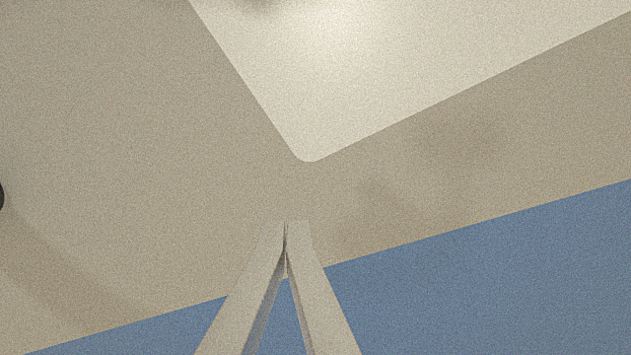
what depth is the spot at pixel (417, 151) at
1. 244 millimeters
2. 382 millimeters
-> 2.
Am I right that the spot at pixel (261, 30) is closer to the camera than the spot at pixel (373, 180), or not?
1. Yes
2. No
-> 1.
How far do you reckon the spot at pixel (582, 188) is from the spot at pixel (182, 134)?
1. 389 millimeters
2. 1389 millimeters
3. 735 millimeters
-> 1.
